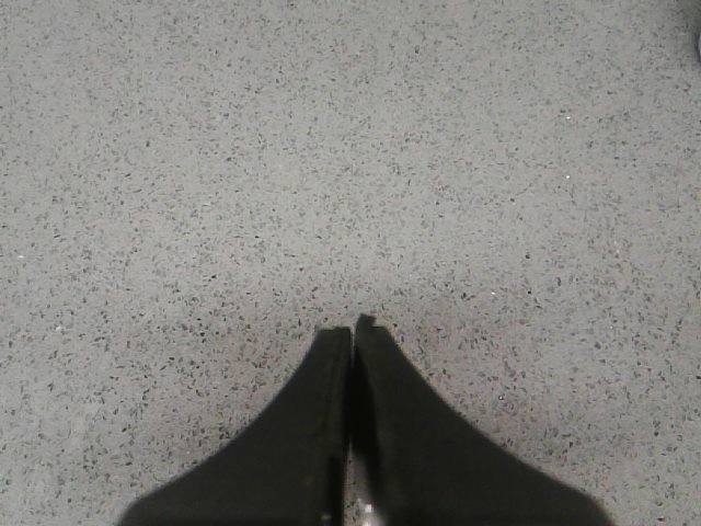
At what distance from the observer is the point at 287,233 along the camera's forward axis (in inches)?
11.49

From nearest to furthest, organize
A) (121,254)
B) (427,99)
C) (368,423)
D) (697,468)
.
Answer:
(368,423) < (697,468) < (121,254) < (427,99)

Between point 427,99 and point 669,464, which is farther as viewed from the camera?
point 427,99

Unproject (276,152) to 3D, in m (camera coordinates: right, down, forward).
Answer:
(-0.043, -0.049, 0.310)

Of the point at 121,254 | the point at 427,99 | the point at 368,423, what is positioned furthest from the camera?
the point at 427,99

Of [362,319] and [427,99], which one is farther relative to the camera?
[427,99]

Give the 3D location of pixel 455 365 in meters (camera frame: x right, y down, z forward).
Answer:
(0.051, 0.063, 0.266)

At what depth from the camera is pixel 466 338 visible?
0.27 meters

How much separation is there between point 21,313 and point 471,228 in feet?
0.79

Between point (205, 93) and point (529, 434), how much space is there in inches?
10.16

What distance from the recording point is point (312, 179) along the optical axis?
0.30 meters

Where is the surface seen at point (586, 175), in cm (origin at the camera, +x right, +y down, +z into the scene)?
(13.1, -3.5, 30.1)

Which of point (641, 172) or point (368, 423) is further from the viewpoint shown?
point (641, 172)

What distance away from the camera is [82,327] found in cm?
27.6

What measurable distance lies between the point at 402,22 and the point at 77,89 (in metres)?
0.20

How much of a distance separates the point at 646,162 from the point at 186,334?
0.27 meters

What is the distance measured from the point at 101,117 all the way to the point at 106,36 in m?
0.06

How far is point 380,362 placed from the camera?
3.97 inches

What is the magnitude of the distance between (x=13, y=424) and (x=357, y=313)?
0.570 ft

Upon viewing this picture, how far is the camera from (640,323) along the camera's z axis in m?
0.27

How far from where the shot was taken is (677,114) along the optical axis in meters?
0.31

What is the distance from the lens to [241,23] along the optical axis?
34.3cm

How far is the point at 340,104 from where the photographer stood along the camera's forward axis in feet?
1.05
